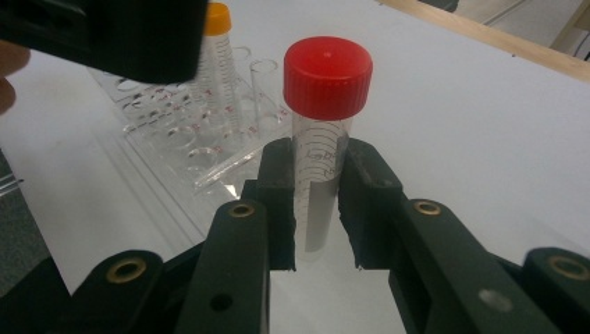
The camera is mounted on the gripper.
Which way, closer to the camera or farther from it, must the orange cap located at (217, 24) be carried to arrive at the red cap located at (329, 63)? closer
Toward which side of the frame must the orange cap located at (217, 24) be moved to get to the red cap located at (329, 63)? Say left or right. right
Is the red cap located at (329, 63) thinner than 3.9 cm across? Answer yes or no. yes
